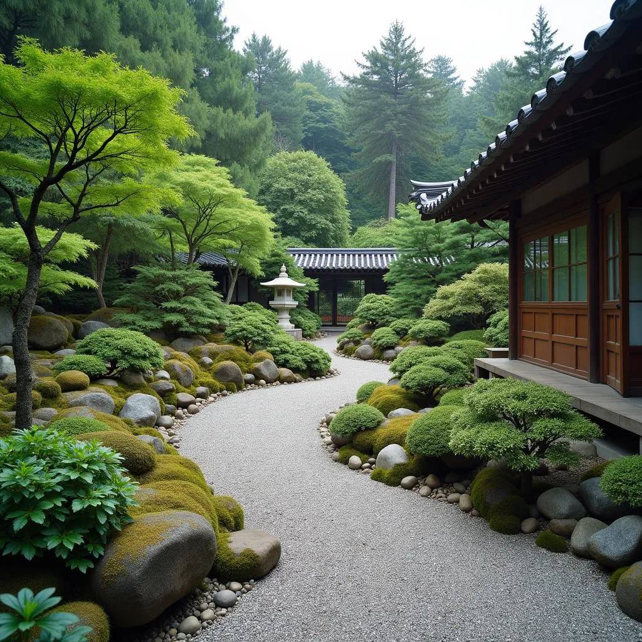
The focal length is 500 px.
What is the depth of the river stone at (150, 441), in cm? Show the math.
Edge pixels: (141, 434), (165, 453)
Physical size ~ 31.2 cm
Apparent size = sqrt((165 - 141)**2 + (453 - 434)**2) = 31 px
Distance from the camera = focal length * physical size / apparent size = 500 * 31.2 / 31 = 503.2 cm
